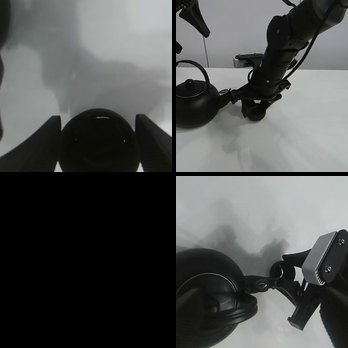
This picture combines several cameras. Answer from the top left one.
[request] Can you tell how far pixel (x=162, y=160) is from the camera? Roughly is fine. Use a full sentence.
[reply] Along the camera's viewing axis, pixel (x=162, y=160) is 79 mm out.
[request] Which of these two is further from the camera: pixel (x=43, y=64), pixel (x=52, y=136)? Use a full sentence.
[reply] When pixel (x=43, y=64) and pixel (x=52, y=136) are compared by camera distance, the farther is pixel (x=43, y=64).
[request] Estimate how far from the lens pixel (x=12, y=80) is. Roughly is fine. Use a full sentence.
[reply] The distance from the camera to pixel (x=12, y=80) is 177 mm.
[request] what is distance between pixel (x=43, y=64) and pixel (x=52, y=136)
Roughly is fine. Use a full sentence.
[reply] A string stretched from pixel (x=43, y=64) to pixel (x=52, y=136) would measure 86 mm.
